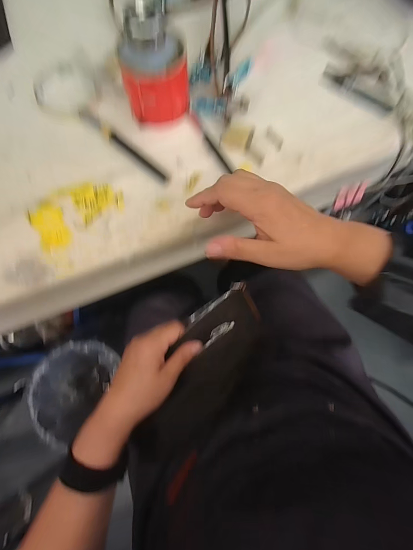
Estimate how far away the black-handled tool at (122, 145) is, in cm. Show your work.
Edges: (79, 110), (168, 180)
Actual size across the view ~ 14.5 cm
Size in pixels = sqrt((168 - 79)**2 + (180 - 110)**2) = 113 px
Focal length ~ 270 px
Distance from the camera = focal length * actual size / size in pixels = 270 * 14.5 / 113 = 34.6 cm
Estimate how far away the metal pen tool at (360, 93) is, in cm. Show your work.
Edges: (324, 70), (393, 109)
Actual size across the view ~ 10.5 cm
Size in pixels = sqrt((393 - 324)**2 + (109 - 70)**2) = 79 px
Distance from the camera = focal length * actual size / size in pixels = 270 * 10.5 / 79 = 35.9 cm
